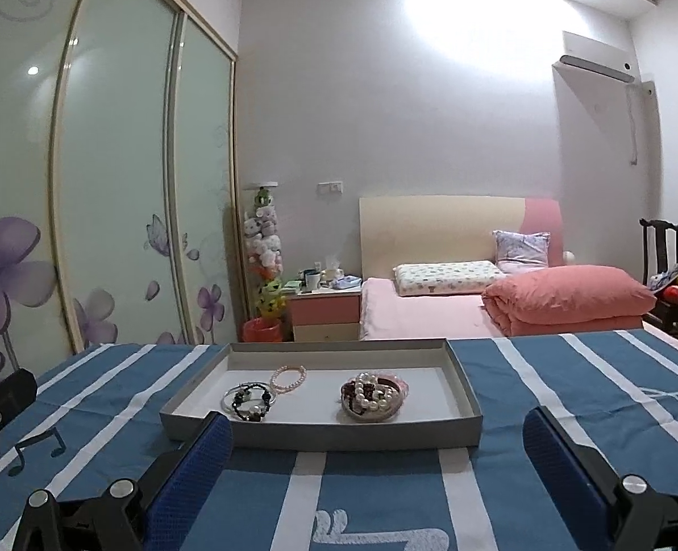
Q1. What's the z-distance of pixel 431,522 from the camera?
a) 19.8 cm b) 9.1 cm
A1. a)

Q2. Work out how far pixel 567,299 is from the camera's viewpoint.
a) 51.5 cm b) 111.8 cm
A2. b)

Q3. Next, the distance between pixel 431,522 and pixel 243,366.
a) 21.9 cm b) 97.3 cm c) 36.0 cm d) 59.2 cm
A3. c)

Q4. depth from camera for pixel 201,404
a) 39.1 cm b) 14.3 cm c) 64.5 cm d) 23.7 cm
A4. a)

